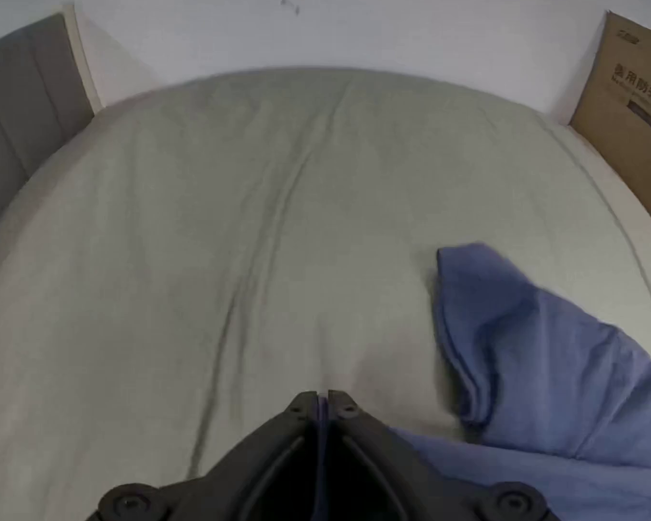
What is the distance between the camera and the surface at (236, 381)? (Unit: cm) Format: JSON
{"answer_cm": 13.9}

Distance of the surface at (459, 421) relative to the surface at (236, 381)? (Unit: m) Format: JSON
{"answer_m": 0.131}

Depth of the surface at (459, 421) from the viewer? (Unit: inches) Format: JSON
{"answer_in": 5.0}

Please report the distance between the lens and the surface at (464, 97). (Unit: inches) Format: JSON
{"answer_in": 19.9}

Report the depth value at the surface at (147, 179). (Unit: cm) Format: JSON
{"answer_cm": 26.2}

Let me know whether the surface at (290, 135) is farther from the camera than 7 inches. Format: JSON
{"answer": true}

